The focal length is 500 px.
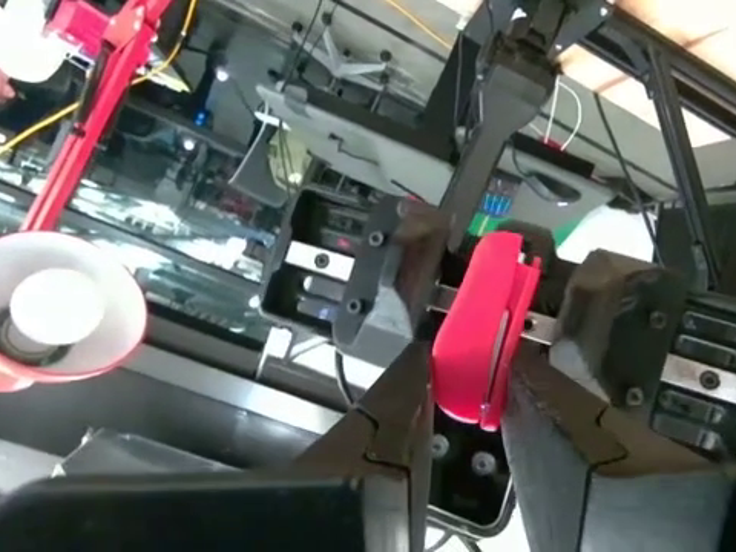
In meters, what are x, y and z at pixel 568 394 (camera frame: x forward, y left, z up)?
(0.075, -0.031, -0.019)

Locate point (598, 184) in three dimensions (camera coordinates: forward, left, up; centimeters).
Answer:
(104.7, -51.3, 20.3)

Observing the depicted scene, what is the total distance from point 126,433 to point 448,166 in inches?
112.38

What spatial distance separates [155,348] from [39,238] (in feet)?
10.400

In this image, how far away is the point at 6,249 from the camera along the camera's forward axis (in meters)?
0.389

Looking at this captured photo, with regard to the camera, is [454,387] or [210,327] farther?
[210,327]

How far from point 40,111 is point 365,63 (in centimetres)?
199.4

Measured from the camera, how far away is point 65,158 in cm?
48.0

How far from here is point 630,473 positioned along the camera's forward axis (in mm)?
52

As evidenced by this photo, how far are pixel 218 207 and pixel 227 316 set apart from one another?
0.791 metres

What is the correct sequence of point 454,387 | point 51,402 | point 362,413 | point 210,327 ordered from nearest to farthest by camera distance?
point 362,413 → point 454,387 → point 51,402 → point 210,327

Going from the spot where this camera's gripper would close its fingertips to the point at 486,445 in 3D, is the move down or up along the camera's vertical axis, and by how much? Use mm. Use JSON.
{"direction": "down", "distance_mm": 45}

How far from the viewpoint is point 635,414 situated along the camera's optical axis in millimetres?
141

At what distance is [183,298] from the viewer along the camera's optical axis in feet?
12.125

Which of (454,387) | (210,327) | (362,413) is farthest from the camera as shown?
(210,327)

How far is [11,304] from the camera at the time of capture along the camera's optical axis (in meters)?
0.392

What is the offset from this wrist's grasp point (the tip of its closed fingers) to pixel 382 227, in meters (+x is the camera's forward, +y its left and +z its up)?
(0.067, 0.017, 0.035)

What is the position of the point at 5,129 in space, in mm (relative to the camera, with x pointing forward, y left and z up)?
(3185, 2146, 873)

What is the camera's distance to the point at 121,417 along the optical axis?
3.138m

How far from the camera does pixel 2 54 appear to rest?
7.748ft

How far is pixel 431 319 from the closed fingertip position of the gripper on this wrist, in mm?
71

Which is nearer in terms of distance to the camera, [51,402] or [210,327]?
[51,402]

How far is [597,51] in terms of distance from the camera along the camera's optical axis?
0.608 meters

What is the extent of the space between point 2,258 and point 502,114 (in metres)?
0.482

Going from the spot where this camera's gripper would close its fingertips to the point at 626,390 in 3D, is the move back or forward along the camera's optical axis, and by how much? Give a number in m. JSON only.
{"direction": "forward", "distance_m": 0.036}

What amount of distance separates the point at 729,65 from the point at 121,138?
13.180 ft

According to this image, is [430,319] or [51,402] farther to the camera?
[51,402]
